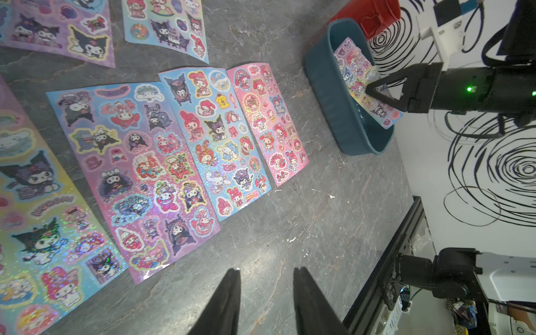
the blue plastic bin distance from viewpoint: 0.348 metres
